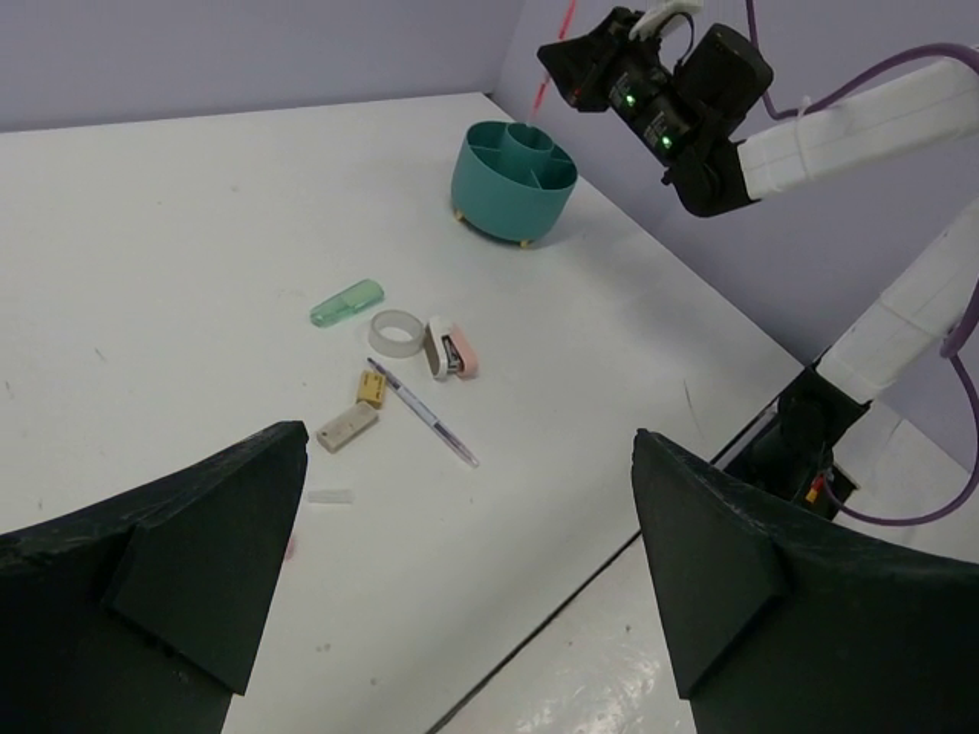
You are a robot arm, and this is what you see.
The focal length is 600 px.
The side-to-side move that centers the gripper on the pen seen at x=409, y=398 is 0.070 meters left.
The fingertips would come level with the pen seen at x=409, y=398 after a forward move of 0.250 meters.
